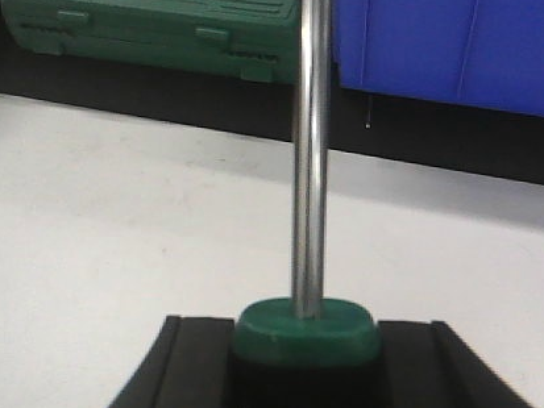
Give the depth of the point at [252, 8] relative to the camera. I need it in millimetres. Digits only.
687
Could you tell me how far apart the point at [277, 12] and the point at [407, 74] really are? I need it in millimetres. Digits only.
150
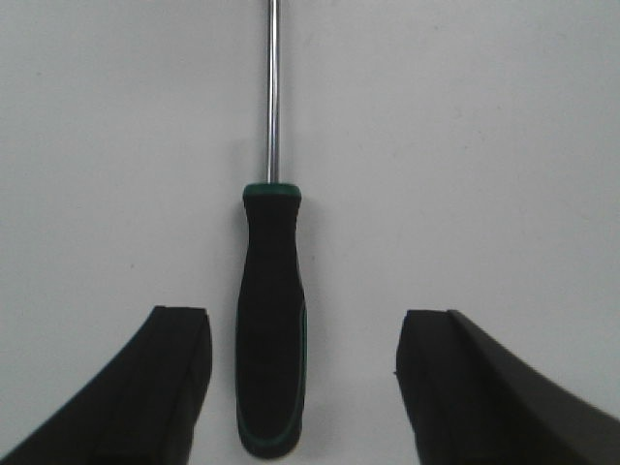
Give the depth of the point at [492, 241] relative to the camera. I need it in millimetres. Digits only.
226
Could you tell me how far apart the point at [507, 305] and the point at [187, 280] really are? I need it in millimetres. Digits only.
149
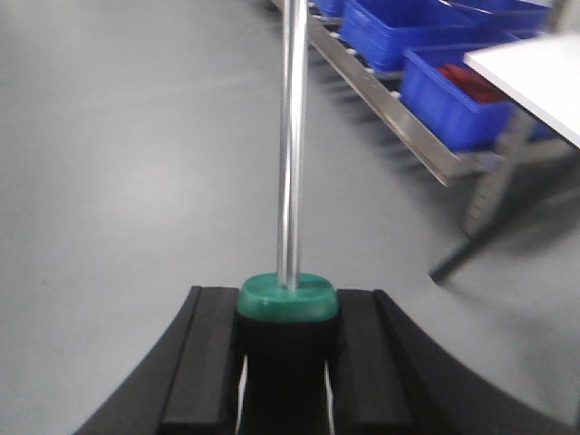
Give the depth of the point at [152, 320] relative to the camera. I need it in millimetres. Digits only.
1338
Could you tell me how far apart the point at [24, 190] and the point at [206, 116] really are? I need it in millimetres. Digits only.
792
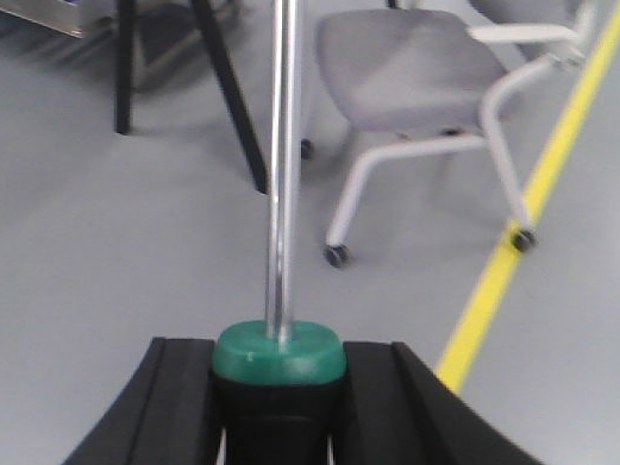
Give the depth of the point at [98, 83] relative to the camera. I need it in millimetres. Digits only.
2091
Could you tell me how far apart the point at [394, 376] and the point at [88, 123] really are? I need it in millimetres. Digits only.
2012
